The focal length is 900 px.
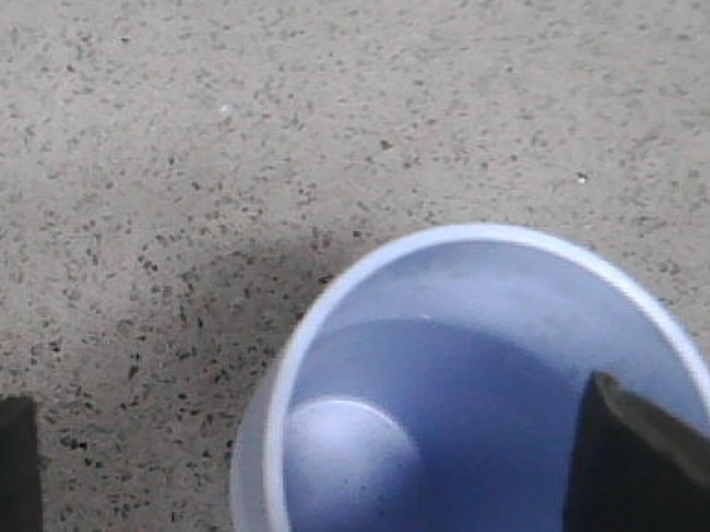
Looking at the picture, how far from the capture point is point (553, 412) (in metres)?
0.188

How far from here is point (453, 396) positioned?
0.715 ft

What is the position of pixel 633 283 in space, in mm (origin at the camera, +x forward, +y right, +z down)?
(156, 47, 3)

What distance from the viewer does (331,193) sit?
26.2 cm

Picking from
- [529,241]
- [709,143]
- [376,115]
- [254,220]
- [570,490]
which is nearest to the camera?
[570,490]

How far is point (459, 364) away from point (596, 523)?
10.2 centimetres

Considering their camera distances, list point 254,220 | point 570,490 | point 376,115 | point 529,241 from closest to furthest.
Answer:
point 570,490
point 529,241
point 254,220
point 376,115

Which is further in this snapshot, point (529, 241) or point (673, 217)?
point (673, 217)

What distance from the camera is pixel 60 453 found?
0.221 m

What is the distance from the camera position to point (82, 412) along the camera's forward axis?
22.6 cm

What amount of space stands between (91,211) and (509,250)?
0.130 meters

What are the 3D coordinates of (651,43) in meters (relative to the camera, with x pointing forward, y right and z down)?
(0.311, 0.099, -0.075)

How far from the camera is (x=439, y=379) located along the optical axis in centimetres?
21.8

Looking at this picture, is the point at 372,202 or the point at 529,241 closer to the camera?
the point at 529,241

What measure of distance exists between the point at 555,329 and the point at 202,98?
0.132 meters

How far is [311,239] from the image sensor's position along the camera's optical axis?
0.256 m

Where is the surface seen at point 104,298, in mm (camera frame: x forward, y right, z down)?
(235, -66, 9)

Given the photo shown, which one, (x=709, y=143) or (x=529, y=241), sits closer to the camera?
(x=529, y=241)

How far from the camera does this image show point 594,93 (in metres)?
0.298

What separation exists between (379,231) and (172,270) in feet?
0.200

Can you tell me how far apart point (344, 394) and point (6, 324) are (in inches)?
3.53

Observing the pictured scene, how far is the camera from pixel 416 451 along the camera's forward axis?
247 mm

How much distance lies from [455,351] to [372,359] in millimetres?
27
